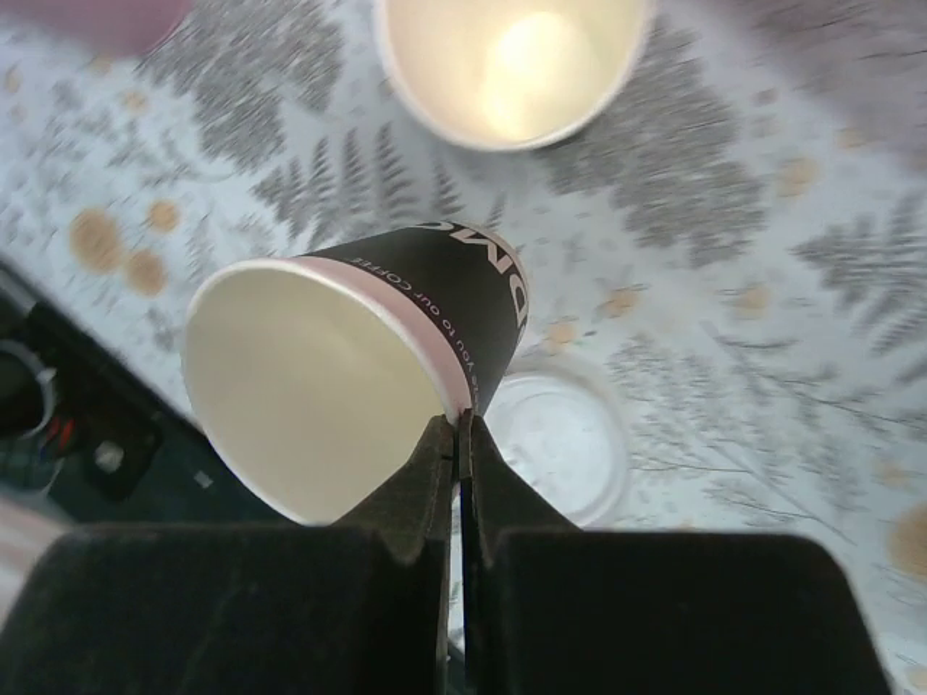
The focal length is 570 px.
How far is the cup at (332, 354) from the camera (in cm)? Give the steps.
Physical size ≈ 12.4 cm
Edges: (212, 442), (497, 236)
Size in the image = sqrt((497 - 212)^2 + (442 - 236)^2) = 352 px
Depth = focal length * physical size / size in the image = 570 * 12.4 / 352 = 20.1 cm
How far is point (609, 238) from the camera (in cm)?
28.4
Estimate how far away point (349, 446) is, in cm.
18.7
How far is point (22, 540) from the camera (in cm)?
42.5
